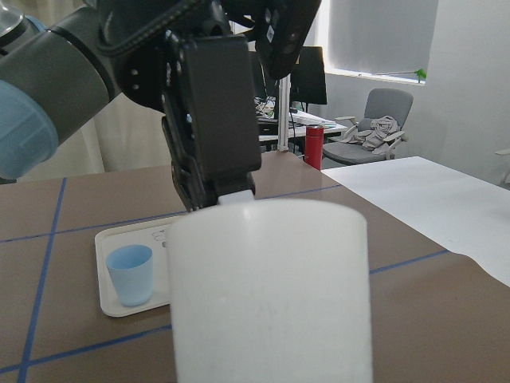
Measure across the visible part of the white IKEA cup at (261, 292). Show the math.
Physical size ≈ 9.0 cm
Opposite edges: (170, 296), (368, 289)
Size in the image = √((368 - 170)² + (296 - 289)²) = 198 px
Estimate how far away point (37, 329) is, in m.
0.579
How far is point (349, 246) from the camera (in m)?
0.159
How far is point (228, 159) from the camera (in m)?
0.192
